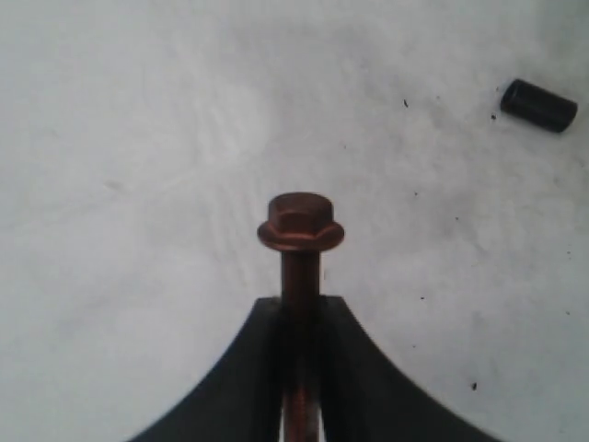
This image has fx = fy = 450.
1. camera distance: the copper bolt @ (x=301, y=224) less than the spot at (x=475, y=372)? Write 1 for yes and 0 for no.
1
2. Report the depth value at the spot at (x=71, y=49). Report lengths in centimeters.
24 cm
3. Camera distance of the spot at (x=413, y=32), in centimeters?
23 cm
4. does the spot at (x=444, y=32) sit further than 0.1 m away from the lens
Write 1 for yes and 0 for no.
1
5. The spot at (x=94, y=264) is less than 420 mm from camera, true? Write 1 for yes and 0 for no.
1
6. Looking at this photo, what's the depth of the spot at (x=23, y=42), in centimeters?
24 cm
